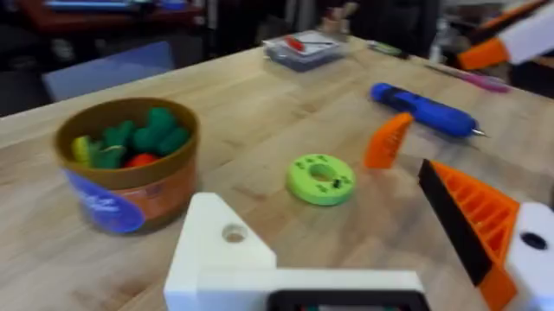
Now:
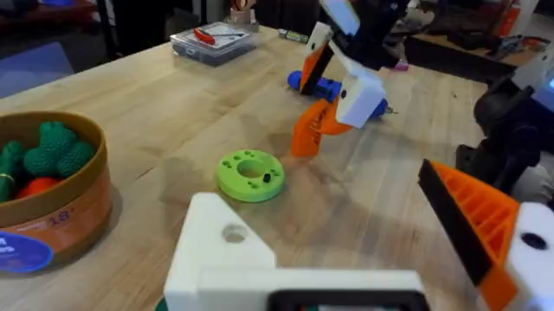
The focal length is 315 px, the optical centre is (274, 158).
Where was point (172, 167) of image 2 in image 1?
[249, 161]
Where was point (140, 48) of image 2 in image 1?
[232, 51]
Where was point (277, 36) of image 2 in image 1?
[365, 47]
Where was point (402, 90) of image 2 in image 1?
[498, 113]
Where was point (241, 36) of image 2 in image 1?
[329, 45]
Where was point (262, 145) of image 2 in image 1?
[337, 152]
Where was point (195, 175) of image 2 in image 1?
[268, 171]
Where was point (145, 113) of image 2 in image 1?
[232, 109]
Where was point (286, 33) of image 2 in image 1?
[375, 44]
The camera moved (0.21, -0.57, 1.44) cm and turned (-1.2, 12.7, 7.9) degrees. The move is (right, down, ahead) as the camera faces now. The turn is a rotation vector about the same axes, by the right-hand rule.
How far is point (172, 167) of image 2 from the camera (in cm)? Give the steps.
In image 1: (249, 161)
Lens distortion: small
Without the rotation = (249, 161) rotated by (1.2, -12.7, -7.9) degrees = (177, 163)
Disparity in x = 177 - 172 = 5 px, too small to triangulate
Estimated depth ≈ 42.6 cm
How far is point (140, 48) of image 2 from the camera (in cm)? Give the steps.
In image 1: (232, 51)
Lens distortion: small
Without the rotation = (232, 51) rotated by (1.2, -12.7, -7.9) degrees = (141, 49)
Disparity in x = 141 - 140 = 1 px, too small to triangulate
Estimated depth ≈ 235.9 cm
